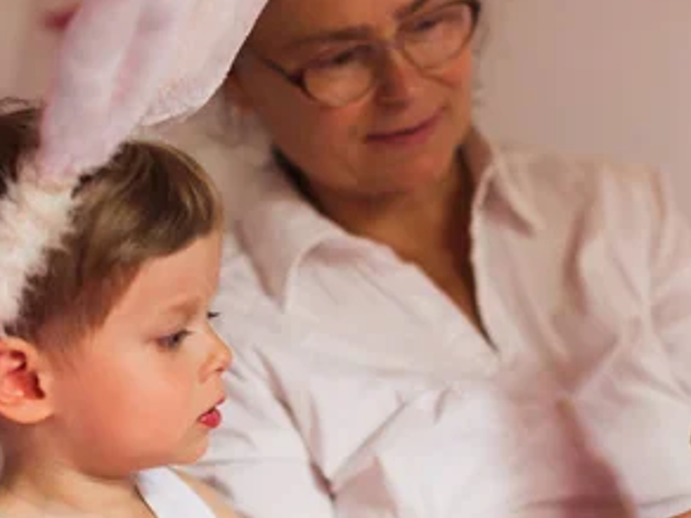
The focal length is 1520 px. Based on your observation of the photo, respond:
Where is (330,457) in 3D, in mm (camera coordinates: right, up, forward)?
(-14, -177, 1351)

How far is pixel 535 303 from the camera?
4.91 feet

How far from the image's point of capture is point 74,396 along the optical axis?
1034mm

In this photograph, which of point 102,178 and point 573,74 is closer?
point 102,178

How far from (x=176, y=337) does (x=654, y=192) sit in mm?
723

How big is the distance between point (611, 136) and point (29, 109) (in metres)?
1.15

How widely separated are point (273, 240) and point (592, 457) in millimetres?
373

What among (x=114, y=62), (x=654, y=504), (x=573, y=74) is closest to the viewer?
(x=114, y=62)

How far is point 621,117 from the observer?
2060 mm

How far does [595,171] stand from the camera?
162cm

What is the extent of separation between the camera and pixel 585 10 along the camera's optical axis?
207cm

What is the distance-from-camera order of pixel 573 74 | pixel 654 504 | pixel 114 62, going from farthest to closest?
pixel 573 74 → pixel 654 504 → pixel 114 62

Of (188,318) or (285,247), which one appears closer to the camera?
(188,318)

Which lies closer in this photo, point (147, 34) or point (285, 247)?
point (147, 34)

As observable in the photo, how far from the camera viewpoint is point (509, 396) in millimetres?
1408

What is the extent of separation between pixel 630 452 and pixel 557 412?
8 centimetres

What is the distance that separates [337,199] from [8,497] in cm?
57

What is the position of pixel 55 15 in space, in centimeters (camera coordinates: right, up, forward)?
(-37, 31, 196)

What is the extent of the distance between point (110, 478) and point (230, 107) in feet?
2.06

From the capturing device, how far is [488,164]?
1572 mm

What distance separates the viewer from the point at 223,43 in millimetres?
1067

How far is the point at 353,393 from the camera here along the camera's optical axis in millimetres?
1385

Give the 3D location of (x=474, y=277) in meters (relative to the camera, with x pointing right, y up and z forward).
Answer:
(0.13, -0.02, 1.50)
